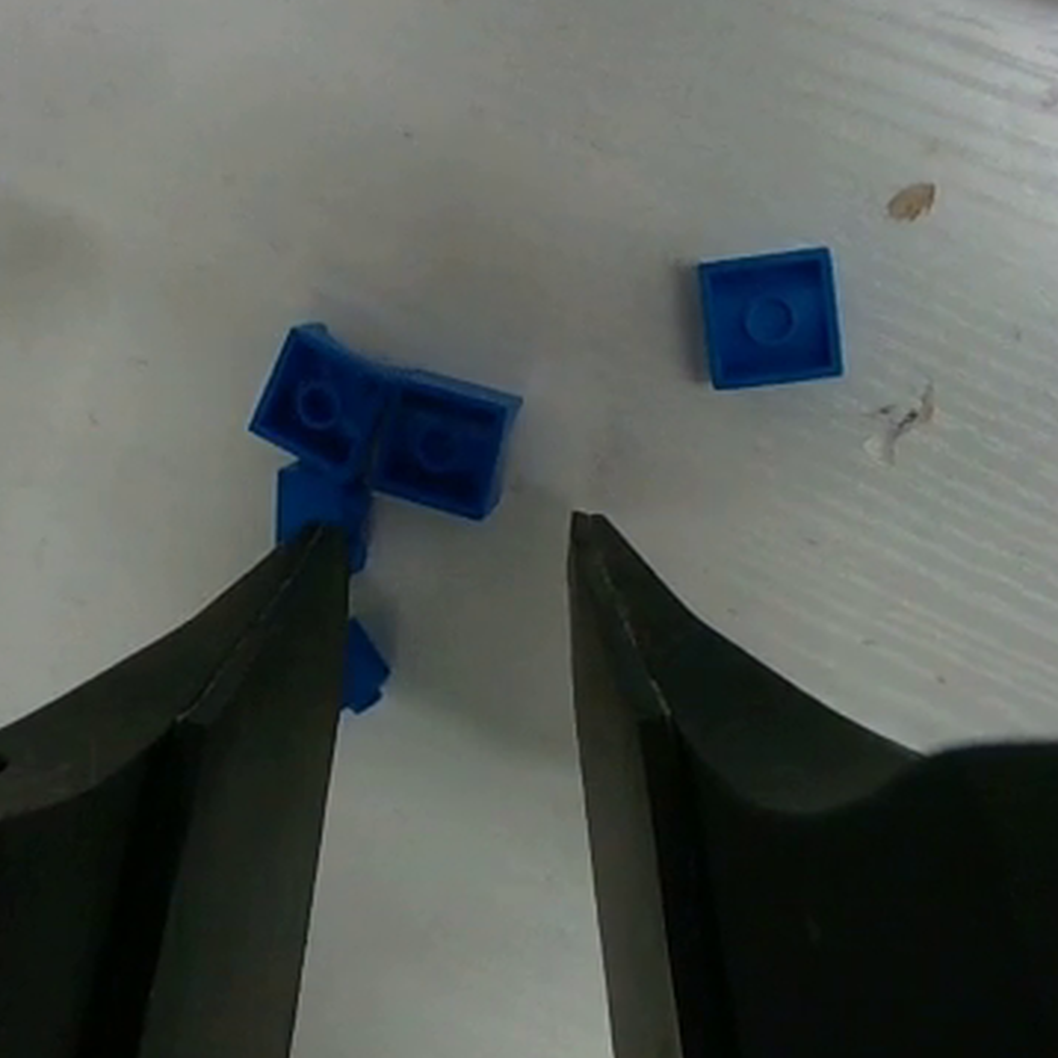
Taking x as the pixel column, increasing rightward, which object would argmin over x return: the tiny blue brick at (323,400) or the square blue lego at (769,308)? the tiny blue brick
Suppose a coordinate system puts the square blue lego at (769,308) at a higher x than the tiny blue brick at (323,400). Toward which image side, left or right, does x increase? right
